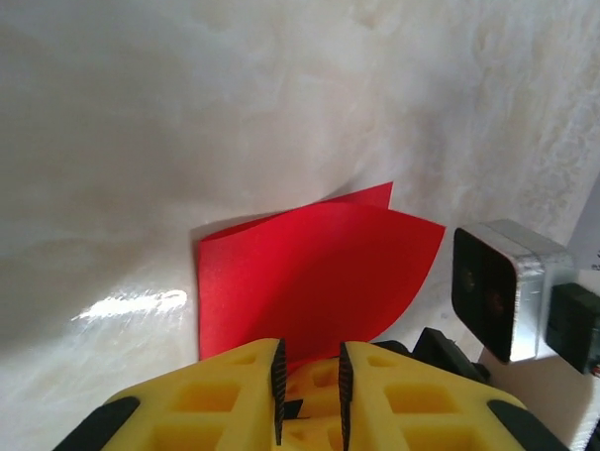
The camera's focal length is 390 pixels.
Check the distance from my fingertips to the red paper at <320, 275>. 5.5 cm
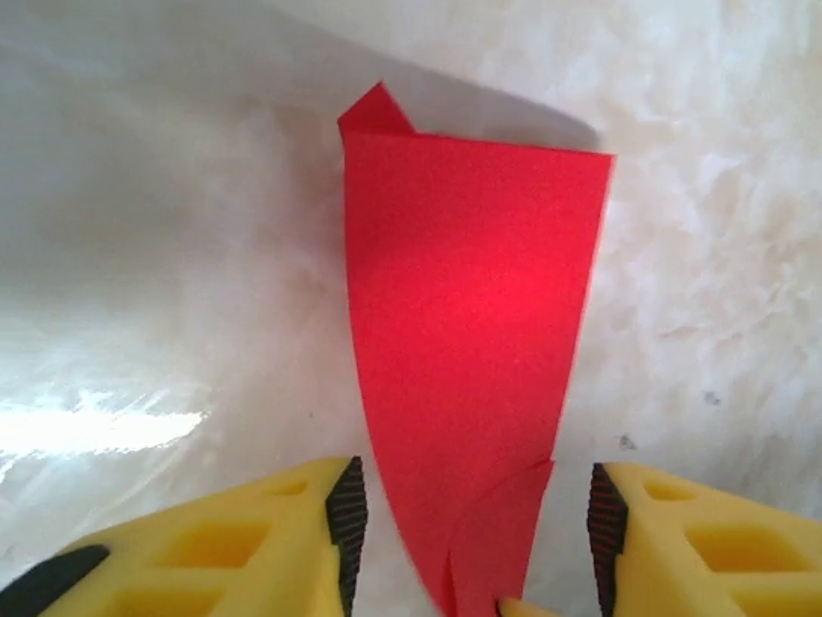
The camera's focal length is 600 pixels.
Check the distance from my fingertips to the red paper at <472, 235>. 6.9 cm
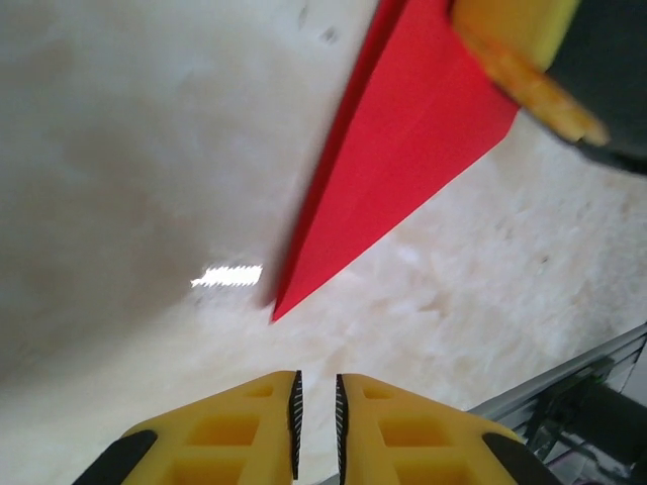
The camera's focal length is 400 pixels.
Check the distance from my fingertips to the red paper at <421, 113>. 9.7 cm
